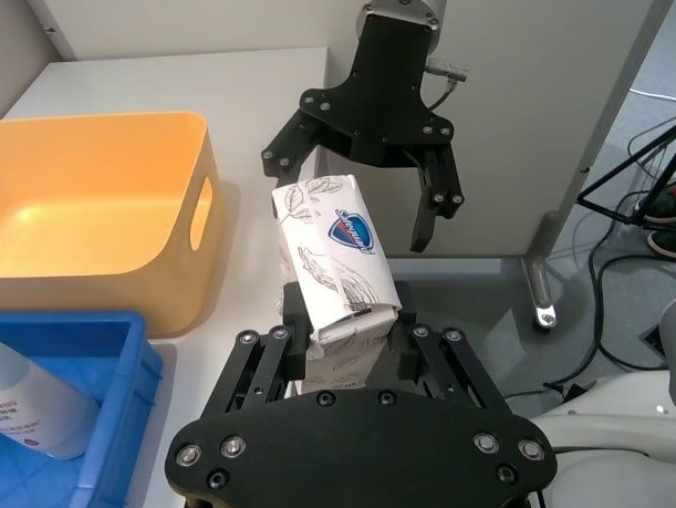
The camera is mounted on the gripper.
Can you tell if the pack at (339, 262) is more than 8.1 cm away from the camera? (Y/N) Y
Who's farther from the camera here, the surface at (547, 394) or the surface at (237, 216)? the surface at (547, 394)
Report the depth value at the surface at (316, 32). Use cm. 73.9 cm
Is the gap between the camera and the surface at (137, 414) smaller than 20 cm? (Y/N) N
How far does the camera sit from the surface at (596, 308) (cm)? 130.9 cm
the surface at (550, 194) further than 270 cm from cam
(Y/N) N
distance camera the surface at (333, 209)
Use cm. 17.3 cm
